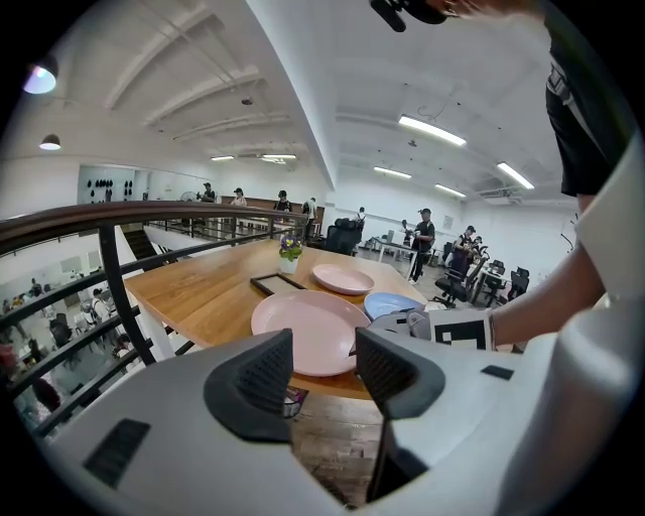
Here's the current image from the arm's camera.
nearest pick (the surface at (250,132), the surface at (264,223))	the surface at (264,223)
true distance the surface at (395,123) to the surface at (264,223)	3.55 m
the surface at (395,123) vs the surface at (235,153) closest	the surface at (395,123)
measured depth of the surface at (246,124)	3.11 m
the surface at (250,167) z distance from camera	5.17 m
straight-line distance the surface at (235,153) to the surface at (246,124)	2.10 m
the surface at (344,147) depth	4.01 m
